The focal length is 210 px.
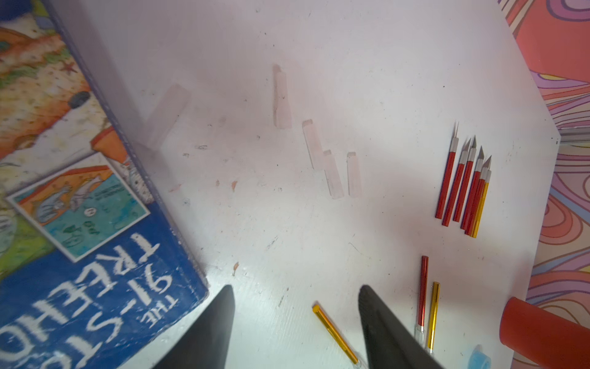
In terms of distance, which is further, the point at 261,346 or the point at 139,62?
the point at 261,346

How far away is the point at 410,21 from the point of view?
245mm

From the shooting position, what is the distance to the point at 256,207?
0.172 m

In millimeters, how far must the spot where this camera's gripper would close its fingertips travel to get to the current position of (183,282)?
77

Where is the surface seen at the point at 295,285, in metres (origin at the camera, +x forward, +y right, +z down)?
(0.196, 0.000, 0.092)

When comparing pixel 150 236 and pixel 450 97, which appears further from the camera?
pixel 450 97

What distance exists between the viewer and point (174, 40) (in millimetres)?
136

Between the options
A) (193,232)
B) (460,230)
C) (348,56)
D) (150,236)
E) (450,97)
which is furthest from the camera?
(460,230)

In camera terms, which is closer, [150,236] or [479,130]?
[150,236]

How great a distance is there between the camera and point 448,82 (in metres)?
0.292

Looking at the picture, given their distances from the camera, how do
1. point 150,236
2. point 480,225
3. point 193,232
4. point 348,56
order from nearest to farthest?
point 150,236, point 193,232, point 348,56, point 480,225

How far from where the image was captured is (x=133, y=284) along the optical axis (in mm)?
115

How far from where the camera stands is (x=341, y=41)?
0.657 ft

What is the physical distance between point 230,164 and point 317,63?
0.117 m

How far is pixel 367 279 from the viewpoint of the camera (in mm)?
243

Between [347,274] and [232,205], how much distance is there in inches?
5.79

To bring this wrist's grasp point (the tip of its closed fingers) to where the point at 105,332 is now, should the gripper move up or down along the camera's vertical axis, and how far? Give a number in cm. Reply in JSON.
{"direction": "down", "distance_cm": 2.4}

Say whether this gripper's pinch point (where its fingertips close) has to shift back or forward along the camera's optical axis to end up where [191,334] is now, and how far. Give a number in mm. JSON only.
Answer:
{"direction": "back", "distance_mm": 29}

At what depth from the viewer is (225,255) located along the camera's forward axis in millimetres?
163

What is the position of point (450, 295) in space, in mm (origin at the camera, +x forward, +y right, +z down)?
(340, 254, 176)

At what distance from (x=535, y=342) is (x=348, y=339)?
0.478 metres

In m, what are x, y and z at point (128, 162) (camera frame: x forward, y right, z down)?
(0.111, -0.090, -0.010)

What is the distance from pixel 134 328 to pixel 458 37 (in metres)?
0.458

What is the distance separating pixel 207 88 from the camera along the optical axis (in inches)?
5.80

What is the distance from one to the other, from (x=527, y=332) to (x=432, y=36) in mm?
580

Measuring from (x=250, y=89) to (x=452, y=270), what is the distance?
39.7cm

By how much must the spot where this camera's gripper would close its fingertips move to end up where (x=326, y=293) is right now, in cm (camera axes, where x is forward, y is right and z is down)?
(12.0, 3.1, 5.8)
